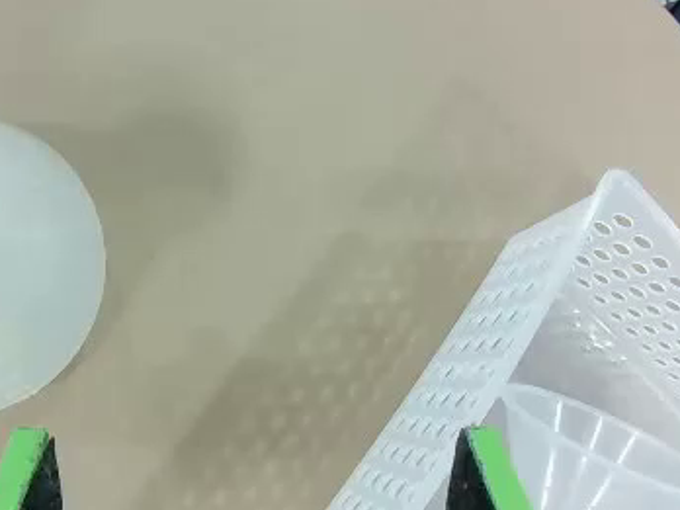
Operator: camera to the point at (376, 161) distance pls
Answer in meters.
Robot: It's roughly 0.289 meters from the lens.
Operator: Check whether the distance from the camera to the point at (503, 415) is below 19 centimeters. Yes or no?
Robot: no
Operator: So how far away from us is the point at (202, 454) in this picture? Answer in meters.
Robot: The camera is 0.255 meters from the point at (202, 454).
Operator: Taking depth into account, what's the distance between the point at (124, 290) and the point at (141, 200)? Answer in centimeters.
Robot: That's roughly 3.5 centimeters.
